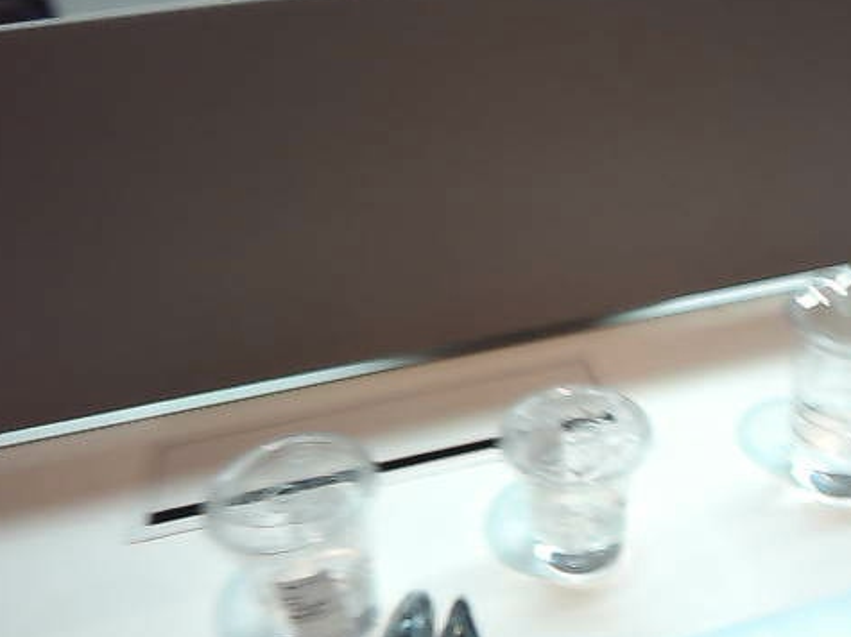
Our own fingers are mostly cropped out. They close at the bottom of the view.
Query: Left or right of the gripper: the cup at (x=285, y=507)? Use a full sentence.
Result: To grasp the cup at (x=285, y=507), the jaws have to slide left.
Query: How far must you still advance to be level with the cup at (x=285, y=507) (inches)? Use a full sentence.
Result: Along the gripper's pointing direction, the cup at (x=285, y=507) lies ahead of the fingertips by 11.0 inches.
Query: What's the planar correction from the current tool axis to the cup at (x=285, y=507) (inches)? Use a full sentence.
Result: The alignment correction needed for the cup at (x=285, y=507) in the gripper's own frame is 4.9 inches left and 9.5 inches down.
